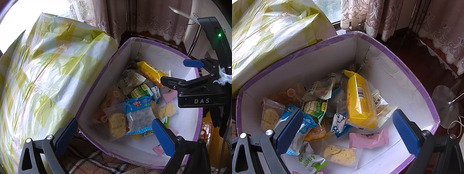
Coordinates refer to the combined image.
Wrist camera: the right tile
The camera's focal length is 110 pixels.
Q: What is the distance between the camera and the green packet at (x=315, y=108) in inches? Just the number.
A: 7.7
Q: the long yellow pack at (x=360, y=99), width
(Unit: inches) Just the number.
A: 2.0
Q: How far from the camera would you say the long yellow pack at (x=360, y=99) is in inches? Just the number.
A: 7.3
